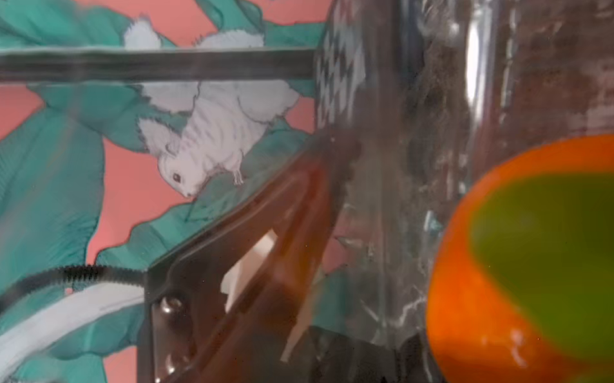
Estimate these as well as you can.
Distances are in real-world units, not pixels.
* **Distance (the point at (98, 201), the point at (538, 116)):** 540 mm.
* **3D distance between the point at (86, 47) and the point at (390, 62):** 474 mm.
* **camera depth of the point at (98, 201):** 574 mm.
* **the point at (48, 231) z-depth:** 554 mm.
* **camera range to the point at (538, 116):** 205 mm.
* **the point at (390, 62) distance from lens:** 323 mm.
